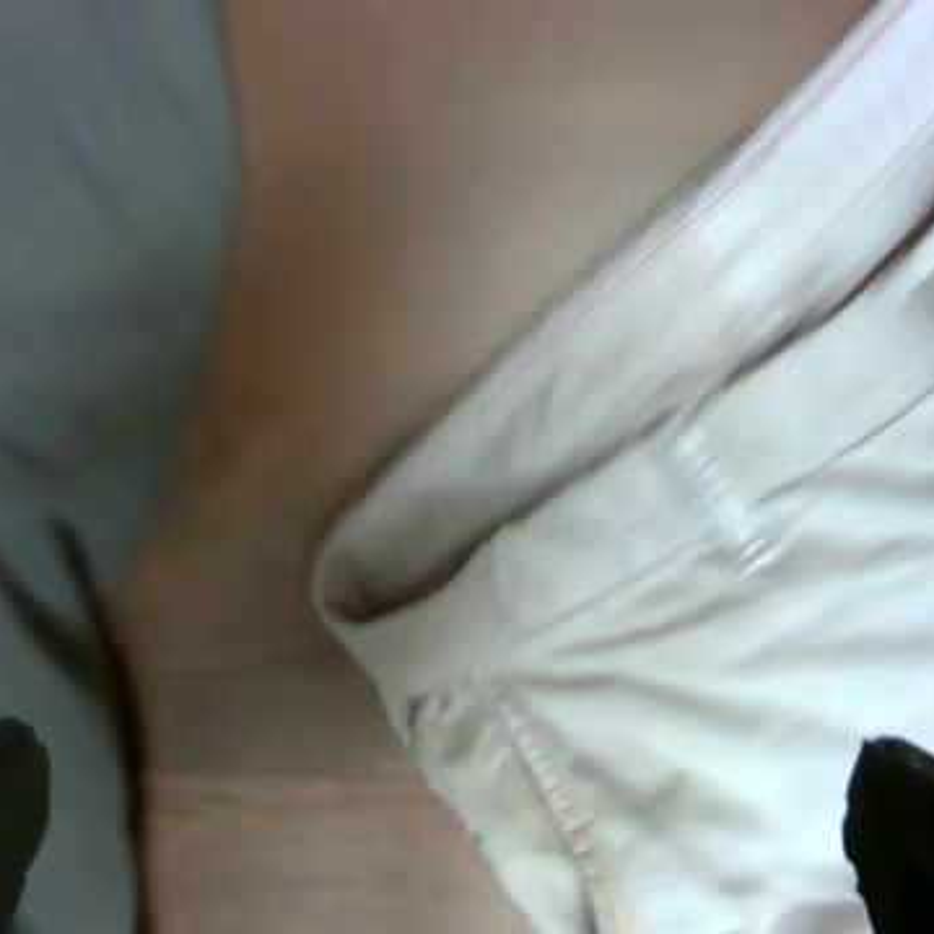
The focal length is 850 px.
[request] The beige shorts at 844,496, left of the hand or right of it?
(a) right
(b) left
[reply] (a)
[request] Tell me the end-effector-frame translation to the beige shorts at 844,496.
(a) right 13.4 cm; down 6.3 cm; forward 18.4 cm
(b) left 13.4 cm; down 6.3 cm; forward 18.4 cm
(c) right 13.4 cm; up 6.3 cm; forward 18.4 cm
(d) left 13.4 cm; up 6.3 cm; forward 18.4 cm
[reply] (a)
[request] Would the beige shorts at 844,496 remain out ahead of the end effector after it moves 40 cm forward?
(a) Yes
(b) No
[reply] (b)
